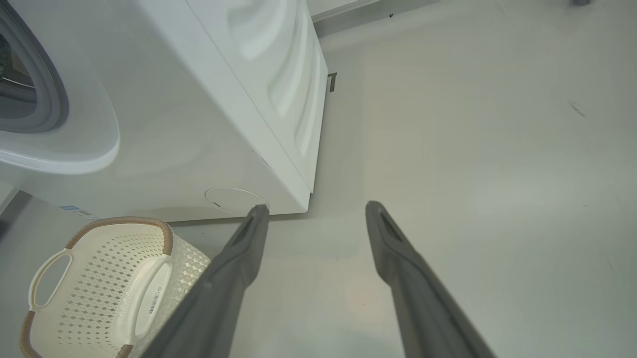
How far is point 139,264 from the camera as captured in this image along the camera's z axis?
56.4 cm

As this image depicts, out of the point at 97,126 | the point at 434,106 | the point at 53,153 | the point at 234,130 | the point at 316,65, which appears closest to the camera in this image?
the point at 234,130

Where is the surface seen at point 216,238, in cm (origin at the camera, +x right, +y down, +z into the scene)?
(-22.7, 8.8, 53.7)

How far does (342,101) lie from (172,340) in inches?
26.75

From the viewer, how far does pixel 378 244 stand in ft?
0.303

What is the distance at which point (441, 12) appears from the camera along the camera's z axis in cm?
73.9

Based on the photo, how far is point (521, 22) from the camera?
603 millimetres

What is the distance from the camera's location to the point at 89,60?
22.3 cm

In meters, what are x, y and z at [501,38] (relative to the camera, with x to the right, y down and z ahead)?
(0.455, -0.401, 0.595)

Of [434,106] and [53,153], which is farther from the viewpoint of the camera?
[434,106]

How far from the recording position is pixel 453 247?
1.248ft

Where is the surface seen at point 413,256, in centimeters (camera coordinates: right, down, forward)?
(3.1, 1.9, 8.1)

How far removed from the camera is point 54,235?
761mm

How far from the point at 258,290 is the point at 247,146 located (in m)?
0.268

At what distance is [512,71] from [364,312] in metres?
0.600

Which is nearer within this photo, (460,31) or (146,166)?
(146,166)

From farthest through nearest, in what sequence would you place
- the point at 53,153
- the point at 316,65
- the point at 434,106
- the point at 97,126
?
the point at 316,65
the point at 434,106
the point at 53,153
the point at 97,126

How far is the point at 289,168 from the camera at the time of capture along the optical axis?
412 mm

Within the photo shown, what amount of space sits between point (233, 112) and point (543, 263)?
456 mm

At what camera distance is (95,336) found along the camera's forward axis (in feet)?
1.580

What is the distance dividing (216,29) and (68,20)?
12.9cm

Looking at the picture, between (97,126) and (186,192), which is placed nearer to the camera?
(97,126)

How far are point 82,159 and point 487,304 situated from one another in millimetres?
662
